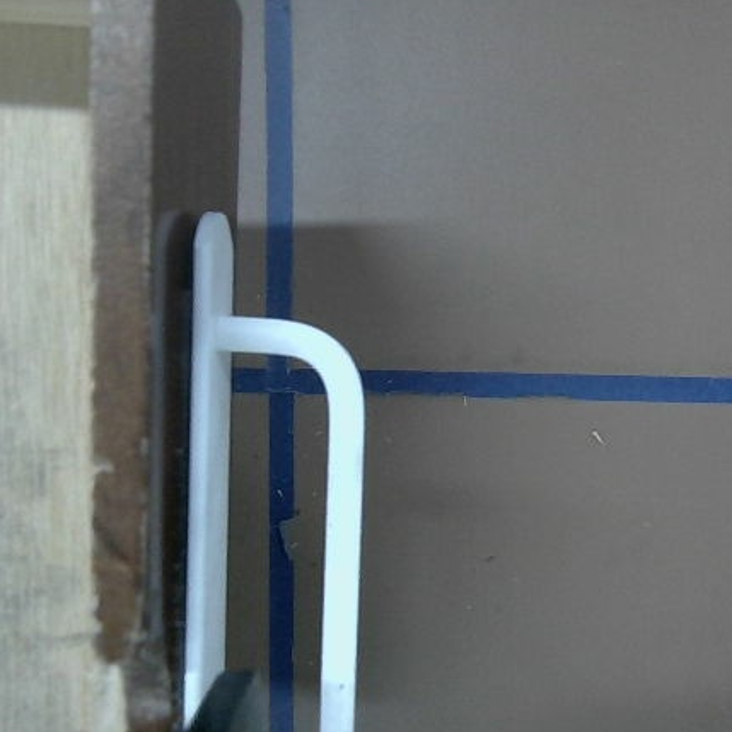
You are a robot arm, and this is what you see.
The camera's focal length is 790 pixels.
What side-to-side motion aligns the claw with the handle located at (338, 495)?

Left: 0.035 m.

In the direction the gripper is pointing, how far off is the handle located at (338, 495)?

0.022 m.

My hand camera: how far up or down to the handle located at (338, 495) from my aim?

Up: 0.034 m.

